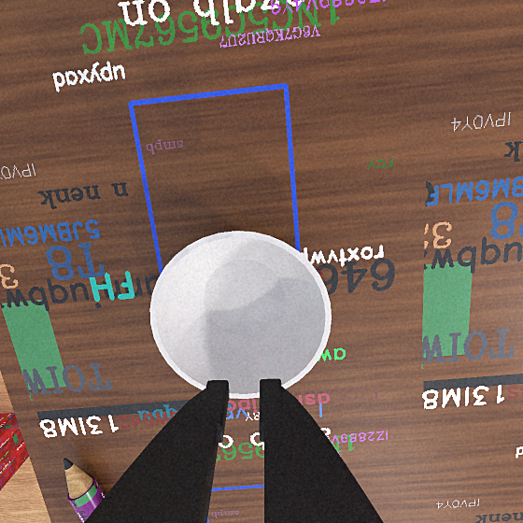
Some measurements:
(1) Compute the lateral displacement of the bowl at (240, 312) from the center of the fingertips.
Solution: 0.6 cm to the left.
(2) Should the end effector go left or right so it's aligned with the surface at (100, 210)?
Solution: left
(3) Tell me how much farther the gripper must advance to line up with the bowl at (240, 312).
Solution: Something like 7.1 cm.
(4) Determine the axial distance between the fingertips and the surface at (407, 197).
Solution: Something like 7.6 cm.
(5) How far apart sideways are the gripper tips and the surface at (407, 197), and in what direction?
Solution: 9.0 cm to the right to line up with the surface at (407, 197).
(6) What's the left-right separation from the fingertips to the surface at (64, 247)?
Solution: Should be 11.0 cm to the left.
